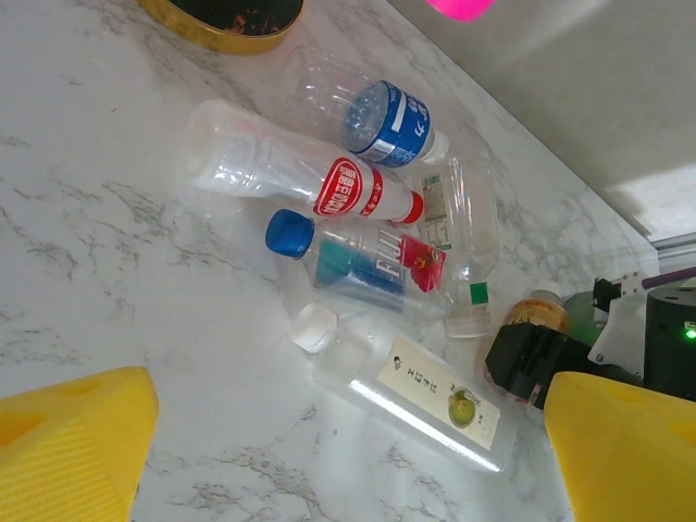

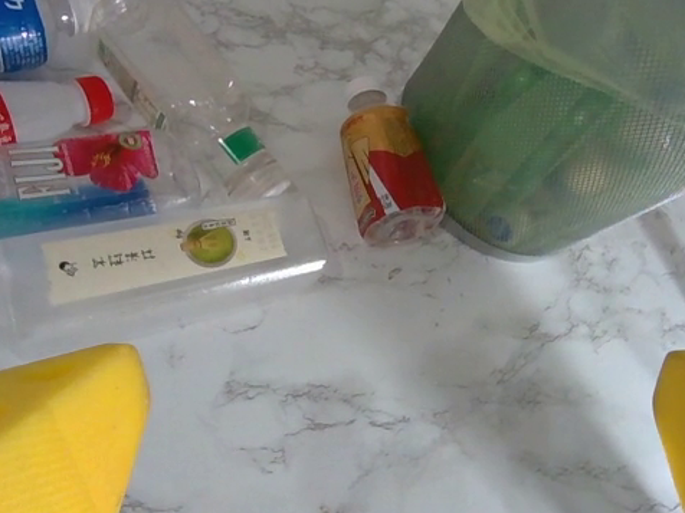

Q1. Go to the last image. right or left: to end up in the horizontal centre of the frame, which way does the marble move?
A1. left

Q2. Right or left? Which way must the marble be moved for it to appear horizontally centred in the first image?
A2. right

